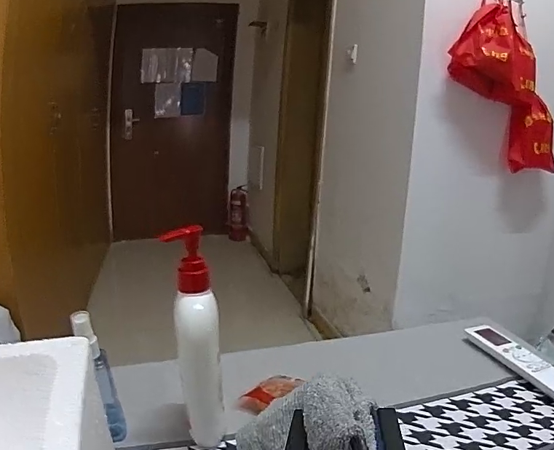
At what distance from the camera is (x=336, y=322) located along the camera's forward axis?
2.027 meters

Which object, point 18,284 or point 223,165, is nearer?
point 18,284

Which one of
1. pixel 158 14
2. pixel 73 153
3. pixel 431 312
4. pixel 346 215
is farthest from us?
pixel 158 14

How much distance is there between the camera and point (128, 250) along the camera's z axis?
3.535 metres

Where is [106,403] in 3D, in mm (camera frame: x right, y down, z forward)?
(-168, 161, 383)

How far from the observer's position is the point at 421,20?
1.288m

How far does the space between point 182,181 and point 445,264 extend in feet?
9.143

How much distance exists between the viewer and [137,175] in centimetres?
373.1

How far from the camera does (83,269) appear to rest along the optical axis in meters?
2.466

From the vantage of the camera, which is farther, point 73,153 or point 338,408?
point 73,153

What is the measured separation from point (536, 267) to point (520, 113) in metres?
0.668

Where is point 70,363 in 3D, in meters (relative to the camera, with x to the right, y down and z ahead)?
(-0.120, 0.073, 0.228)

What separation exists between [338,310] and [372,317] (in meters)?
0.351

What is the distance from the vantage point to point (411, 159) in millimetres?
1382

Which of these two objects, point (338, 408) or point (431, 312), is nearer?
point (338, 408)

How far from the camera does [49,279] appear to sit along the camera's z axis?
1.713 m

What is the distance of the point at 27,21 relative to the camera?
126.6cm

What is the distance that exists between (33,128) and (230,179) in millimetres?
2500

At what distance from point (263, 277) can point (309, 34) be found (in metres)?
1.623

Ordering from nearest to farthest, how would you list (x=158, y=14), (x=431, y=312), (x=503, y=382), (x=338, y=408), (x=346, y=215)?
(x=338, y=408), (x=503, y=382), (x=431, y=312), (x=346, y=215), (x=158, y=14)

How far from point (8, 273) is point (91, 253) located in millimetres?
1538

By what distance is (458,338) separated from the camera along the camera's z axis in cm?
59.3

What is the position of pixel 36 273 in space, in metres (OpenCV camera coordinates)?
(-0.922, 0.142, 1.526)
